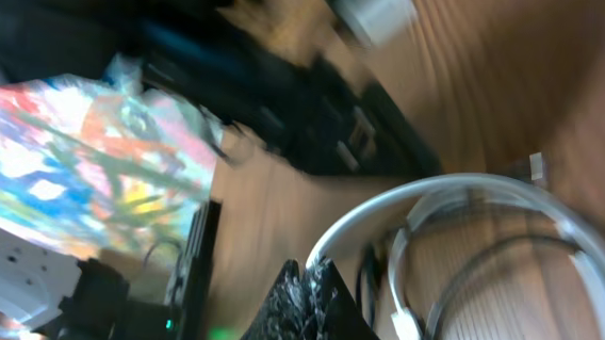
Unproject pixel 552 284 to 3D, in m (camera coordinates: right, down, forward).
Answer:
(0.122, 0.056, 0.169)

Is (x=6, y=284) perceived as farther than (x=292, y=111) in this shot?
Yes

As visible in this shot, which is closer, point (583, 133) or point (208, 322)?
point (583, 133)

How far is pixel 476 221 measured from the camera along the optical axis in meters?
0.214

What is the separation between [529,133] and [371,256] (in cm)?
13.6

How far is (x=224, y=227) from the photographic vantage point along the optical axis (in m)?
0.524

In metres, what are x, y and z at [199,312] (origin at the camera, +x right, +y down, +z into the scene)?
(-0.136, 0.189, 0.456)

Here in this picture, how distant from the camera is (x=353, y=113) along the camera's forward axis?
7.45 inches

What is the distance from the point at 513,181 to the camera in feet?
0.669

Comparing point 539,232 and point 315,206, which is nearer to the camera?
point 539,232

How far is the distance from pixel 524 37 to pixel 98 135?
1.072m

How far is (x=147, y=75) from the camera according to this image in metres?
0.205

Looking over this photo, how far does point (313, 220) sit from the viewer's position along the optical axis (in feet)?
1.150

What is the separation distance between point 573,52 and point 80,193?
1.405 metres

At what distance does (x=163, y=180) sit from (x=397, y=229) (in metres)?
1.053

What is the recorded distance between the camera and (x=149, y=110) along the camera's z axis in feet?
3.048

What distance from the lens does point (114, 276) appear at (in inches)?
16.28

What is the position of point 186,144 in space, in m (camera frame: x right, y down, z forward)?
(-0.345, -0.076, 1.026)

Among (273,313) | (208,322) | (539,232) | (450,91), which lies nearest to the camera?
(273,313)

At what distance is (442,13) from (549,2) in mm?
101

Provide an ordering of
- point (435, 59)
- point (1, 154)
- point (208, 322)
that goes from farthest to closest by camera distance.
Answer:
point (1, 154)
point (208, 322)
point (435, 59)

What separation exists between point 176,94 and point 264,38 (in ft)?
0.209

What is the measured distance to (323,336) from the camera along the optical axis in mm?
62
